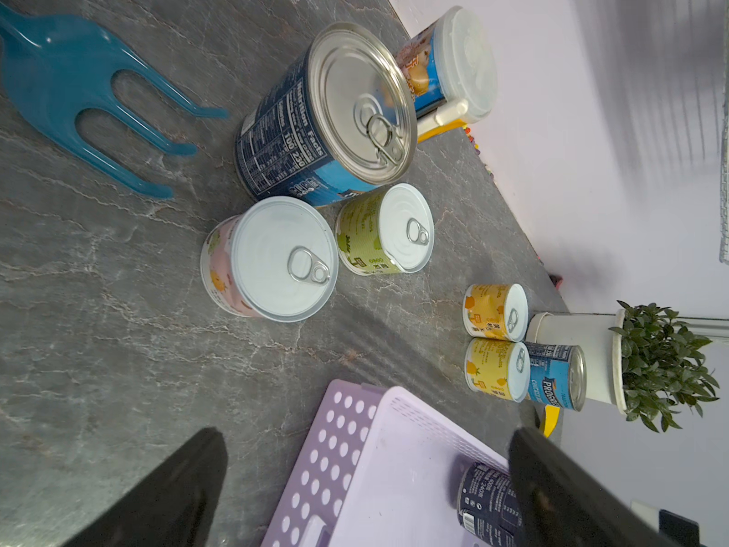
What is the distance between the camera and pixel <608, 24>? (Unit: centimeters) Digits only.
34.6

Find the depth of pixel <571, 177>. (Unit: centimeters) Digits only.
51.5

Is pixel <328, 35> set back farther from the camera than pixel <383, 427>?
Nope.

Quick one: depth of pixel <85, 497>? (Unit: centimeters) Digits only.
17.4

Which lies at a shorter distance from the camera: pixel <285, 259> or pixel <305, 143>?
pixel <305, 143>

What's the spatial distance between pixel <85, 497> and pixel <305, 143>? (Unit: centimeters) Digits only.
22.4

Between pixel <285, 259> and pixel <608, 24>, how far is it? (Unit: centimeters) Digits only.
44.2

